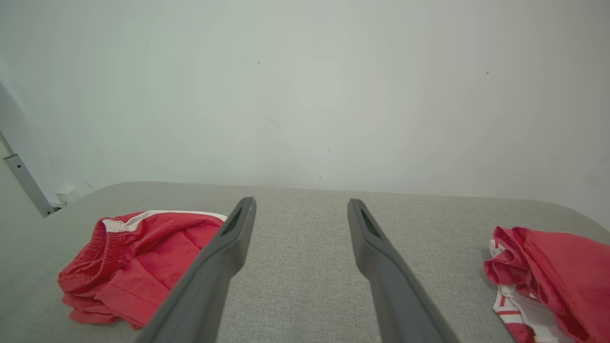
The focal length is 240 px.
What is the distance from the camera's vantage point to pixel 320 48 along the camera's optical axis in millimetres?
575

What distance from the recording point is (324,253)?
0.987ft

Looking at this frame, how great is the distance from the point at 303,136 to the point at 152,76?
1.615ft

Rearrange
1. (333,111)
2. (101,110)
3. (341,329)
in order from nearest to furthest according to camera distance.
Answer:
(341,329)
(333,111)
(101,110)

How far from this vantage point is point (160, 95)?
72.2 centimetres

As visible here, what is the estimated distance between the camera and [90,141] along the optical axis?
87.2 centimetres

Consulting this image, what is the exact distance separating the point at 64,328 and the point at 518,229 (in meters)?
0.504

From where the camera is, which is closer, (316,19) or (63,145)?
(316,19)

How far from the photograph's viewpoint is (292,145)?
70.9 centimetres

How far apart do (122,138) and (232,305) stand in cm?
86.0

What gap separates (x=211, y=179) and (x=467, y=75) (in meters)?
0.805

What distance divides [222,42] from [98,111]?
0.553 metres

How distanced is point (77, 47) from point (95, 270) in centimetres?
83.4

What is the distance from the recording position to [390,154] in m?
0.660

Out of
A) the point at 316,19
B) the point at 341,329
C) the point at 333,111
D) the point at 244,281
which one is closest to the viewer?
the point at 341,329

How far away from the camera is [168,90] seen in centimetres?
71.0

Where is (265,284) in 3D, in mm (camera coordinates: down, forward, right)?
(130, 265, -43)

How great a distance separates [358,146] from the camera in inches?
26.30

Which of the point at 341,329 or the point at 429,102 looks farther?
the point at 429,102

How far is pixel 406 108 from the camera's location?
1.953 feet

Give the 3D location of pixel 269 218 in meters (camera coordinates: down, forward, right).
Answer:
(0.078, 0.379, -0.053)

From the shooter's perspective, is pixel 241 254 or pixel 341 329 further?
pixel 341 329

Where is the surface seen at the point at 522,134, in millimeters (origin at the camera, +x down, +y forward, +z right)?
(-89, 563, 549)
